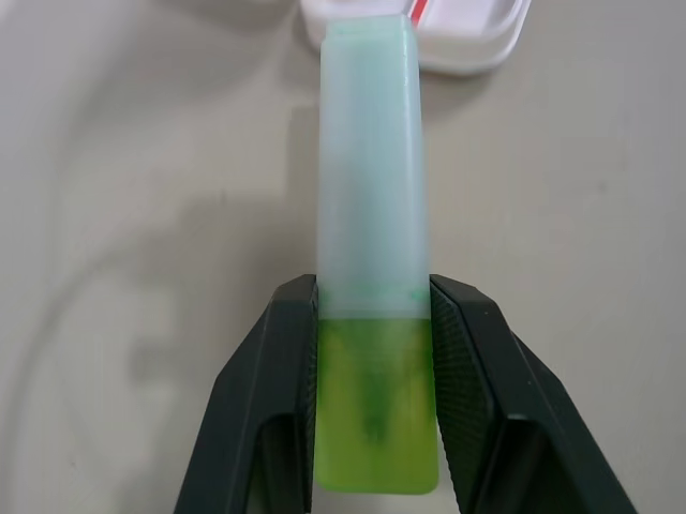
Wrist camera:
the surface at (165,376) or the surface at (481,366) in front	surface at (481,366)
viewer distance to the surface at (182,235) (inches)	6.5
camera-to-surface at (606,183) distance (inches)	5.5
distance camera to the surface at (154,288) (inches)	6.3
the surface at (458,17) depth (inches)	6.6
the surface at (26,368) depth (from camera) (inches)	6.3
